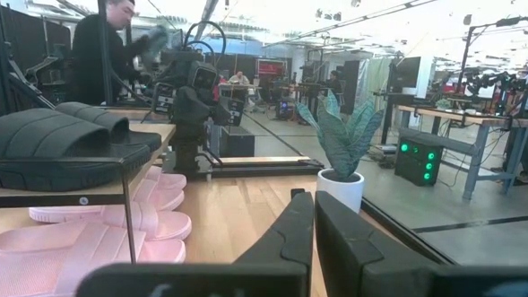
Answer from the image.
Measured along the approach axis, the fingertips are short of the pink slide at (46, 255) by 204 millimetres.
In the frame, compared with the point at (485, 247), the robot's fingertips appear higher.
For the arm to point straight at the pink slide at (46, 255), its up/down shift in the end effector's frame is 187 millimetres down.
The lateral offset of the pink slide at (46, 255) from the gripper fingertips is 310 millimetres to the left.
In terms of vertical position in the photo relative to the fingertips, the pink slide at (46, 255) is further down.
